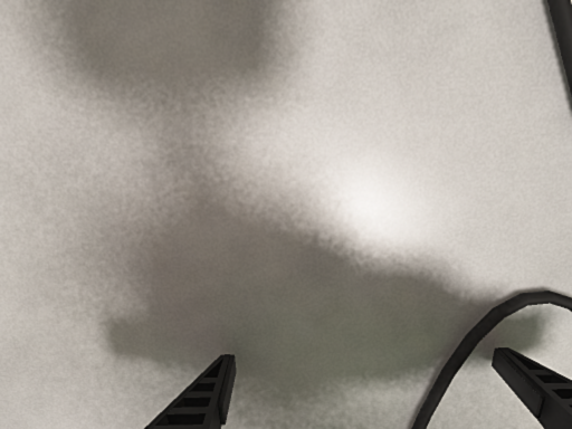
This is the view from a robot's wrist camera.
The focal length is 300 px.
planar TCP move to point (x=69, y=10) ... left 3.0 in; up 3.8 in
planar TCP move to point (x=437, y=17) ... right 0.5 in; up 3.7 in
planar TCP move to point (x=133, y=5) ... left 2.4 in; up 3.8 in
axial distance tip to point (x=69, y=10) ... 0.2 in
